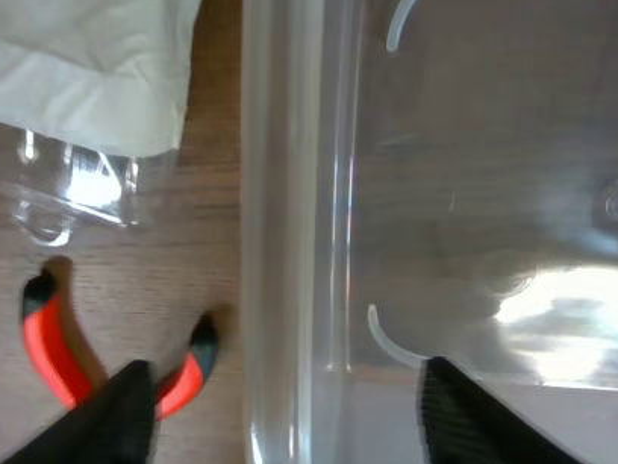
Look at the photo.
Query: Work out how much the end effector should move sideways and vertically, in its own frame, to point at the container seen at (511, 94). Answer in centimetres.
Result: right by 6.4 cm, up by 4.0 cm
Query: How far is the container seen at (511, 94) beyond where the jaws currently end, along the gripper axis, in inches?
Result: 2.8 in
